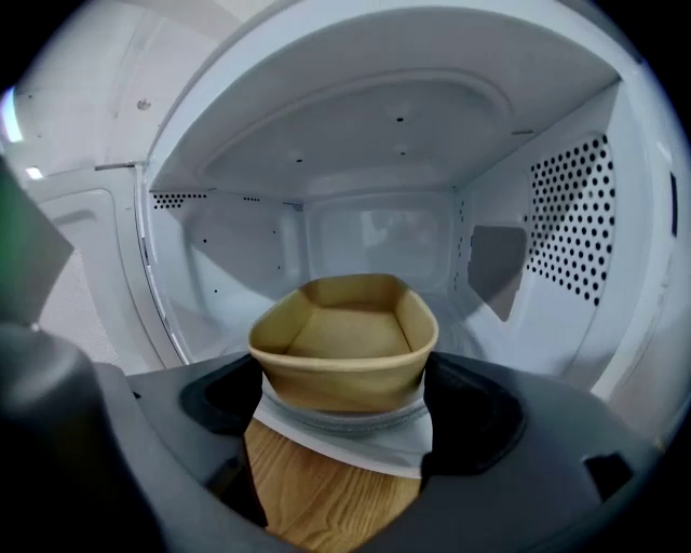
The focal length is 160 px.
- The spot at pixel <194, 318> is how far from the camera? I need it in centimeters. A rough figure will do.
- 14 cm from the camera.
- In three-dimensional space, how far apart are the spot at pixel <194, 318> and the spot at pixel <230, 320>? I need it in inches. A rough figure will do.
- About 2 in apart.
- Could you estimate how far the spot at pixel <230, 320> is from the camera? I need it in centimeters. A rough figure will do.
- Estimated at 19 cm.
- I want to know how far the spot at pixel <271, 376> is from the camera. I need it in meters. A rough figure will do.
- That's 0.09 m.
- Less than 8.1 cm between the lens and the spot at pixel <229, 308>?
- No
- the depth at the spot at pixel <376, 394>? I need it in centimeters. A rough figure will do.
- Around 8 cm.
